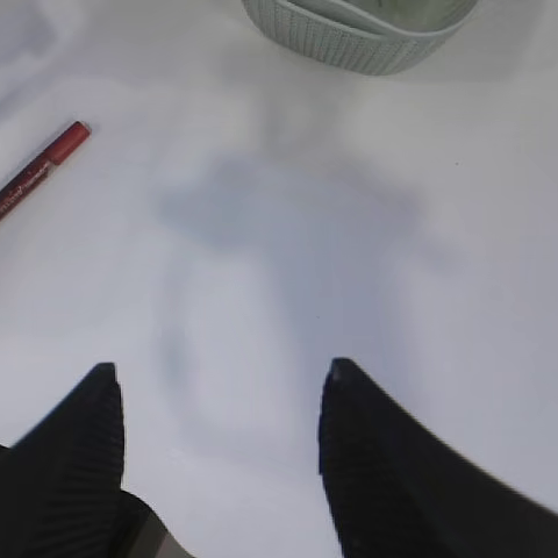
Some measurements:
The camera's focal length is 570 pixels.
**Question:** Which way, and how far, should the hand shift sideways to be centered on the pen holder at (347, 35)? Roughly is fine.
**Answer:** Right by 0.08 m

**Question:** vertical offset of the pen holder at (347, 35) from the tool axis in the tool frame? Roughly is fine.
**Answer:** Up by 0.05 m

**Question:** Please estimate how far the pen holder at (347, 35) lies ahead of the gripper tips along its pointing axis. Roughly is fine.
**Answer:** 0.26 m

